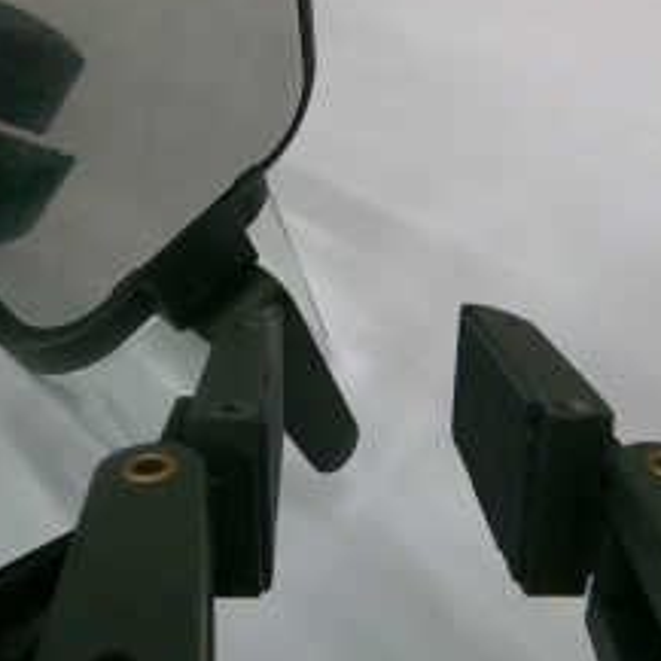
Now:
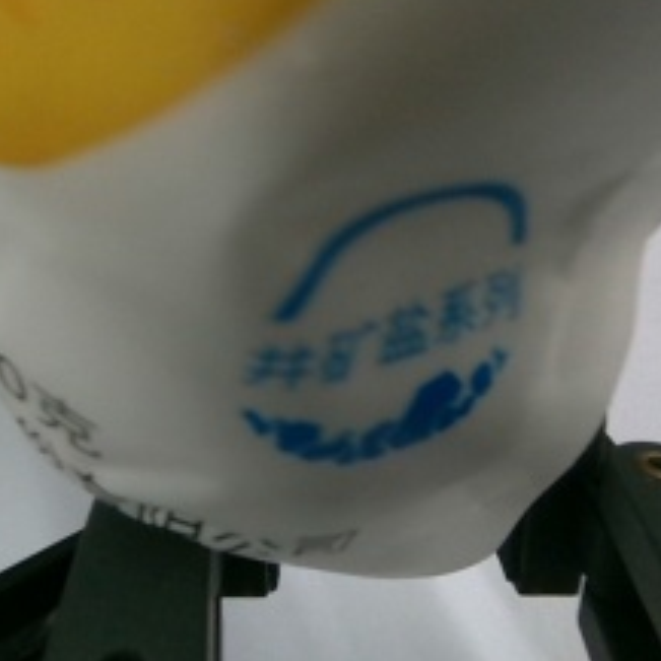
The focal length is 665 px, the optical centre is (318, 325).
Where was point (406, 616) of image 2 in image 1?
out of view
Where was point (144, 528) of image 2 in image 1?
on the gripper
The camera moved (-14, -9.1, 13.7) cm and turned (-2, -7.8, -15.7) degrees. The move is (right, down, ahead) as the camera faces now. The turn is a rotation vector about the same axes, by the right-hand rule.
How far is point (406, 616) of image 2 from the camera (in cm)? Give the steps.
In image 1: out of view, so can't triangulate
Estimated depth: about 13.8 cm
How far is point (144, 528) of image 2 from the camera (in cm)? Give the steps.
In image 1: it moves with the camera, so can't triangulate
Estimated depth: about 6.7 cm
